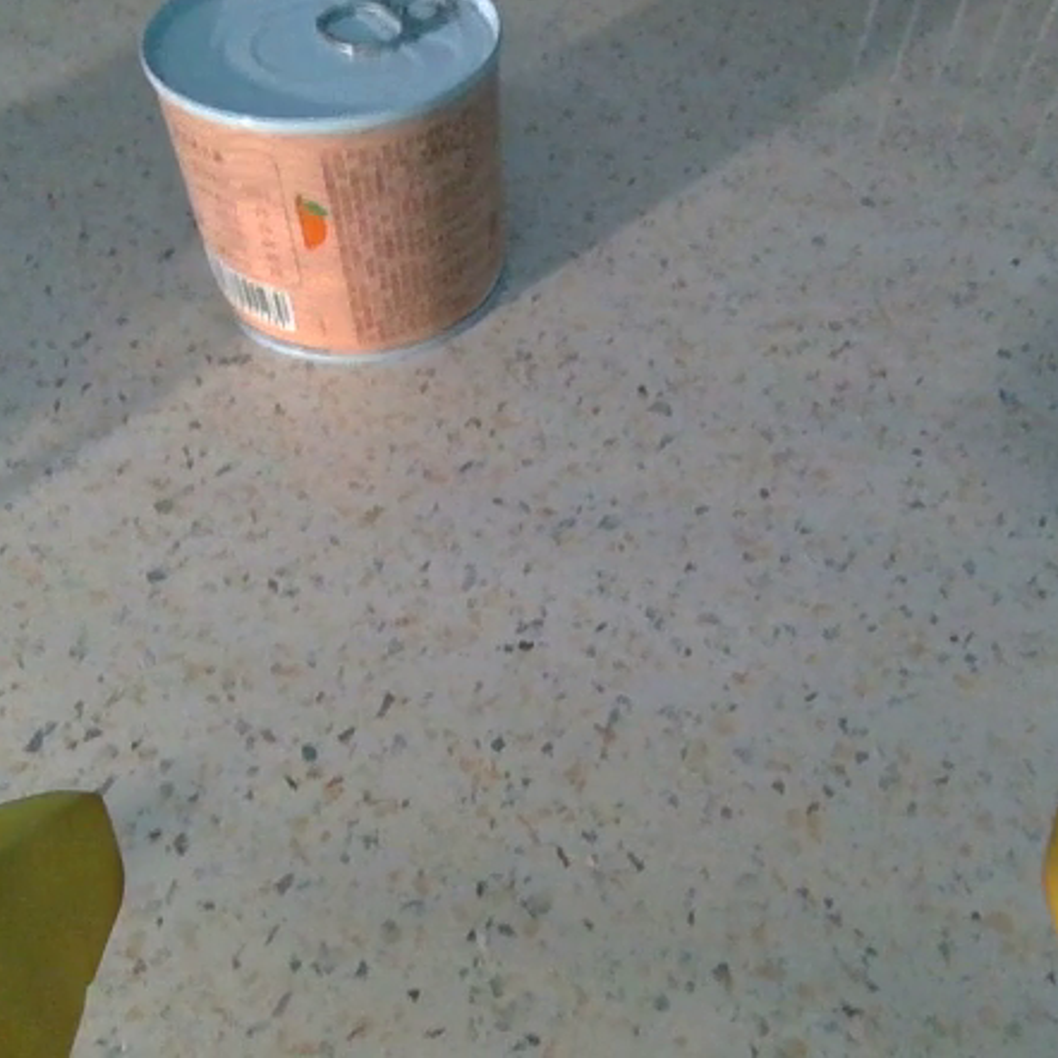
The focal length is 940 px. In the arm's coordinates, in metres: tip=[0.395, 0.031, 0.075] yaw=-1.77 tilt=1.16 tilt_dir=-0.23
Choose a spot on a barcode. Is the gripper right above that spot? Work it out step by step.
Barcode: at (262, 302)
Going straight down, the gripper lands at: (556, 990)
Gap right in the picture ≈ -0.068 m
Gap up in the picture ≈ 0.137 m
Picture right, in the arm's axes = (cos(yaw), sin(yaw)) = (cos(-1.77), sin(-1.77)) = (-0.198, -0.980)
Picture up, in the arm's axes = (-sin(yaw), cos(yaw)) = (0.980, -0.198)
Move = gap right × picture right + gap up × picture up = -0.068 × (-0.198, -0.980) + 0.137 × (0.980, -0.198) = (0.148, 0.040) m
Target = tip + move = (0.395, 0.031) + (0.148, 0.040) = (0.543, 0.071) m
Distance to move = √(0.148² + 0.040²) = 0.153 m
Lined up (within 0.02 m)? 0.153 ≥ 0.02, so no
